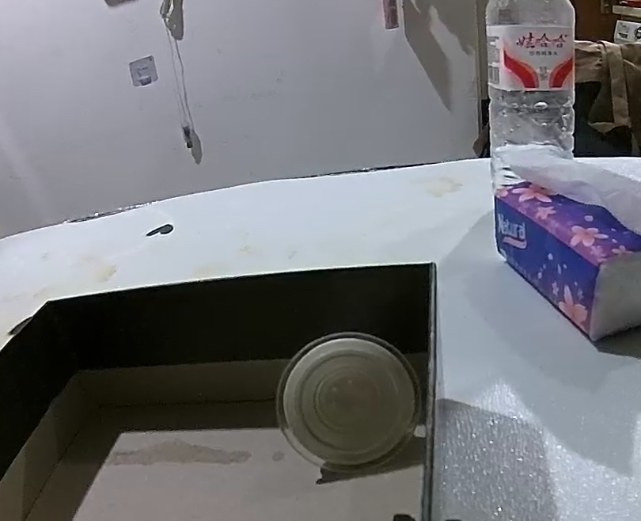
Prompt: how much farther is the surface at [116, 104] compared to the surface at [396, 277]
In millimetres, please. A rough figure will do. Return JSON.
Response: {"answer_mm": 924}

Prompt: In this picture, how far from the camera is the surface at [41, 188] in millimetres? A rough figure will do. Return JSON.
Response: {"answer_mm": 1235}

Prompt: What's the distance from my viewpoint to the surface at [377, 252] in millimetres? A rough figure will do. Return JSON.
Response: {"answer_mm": 419}

